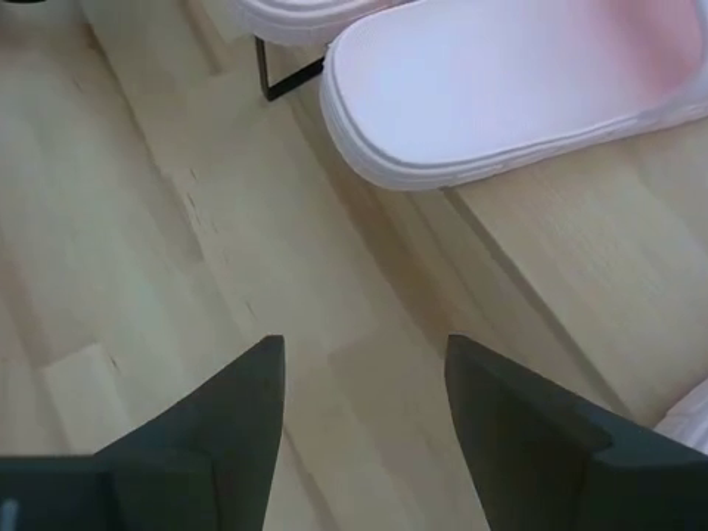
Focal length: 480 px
Operator: As seen by the hand camera, should the hand move up or down to line up on the sole-up slide at 480,86?
[A] up
[B] down
Robot: A
Operator: Need the left-right offset of the sole-up slide at 480,86 wrt the fingertips.
[A] 49 mm to the left
[B] 49 mm to the right
Robot: B
